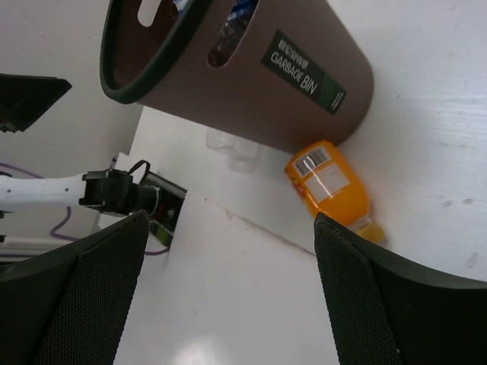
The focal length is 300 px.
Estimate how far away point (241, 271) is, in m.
0.44
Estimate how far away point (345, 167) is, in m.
0.30
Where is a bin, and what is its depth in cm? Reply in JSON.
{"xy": [293, 89], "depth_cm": 25.9}
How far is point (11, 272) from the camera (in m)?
0.07
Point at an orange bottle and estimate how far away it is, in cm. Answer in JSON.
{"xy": [325, 182], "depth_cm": 29.6}
